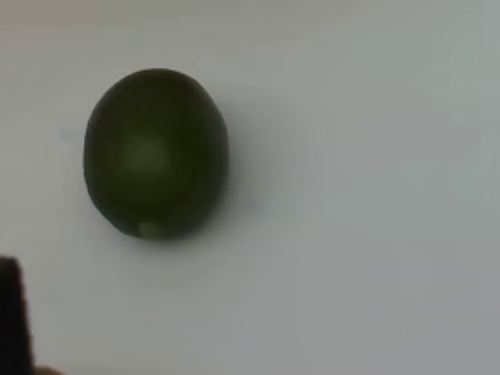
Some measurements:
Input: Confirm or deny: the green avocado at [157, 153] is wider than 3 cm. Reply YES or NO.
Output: YES
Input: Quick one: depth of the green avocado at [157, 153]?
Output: 40.8 cm
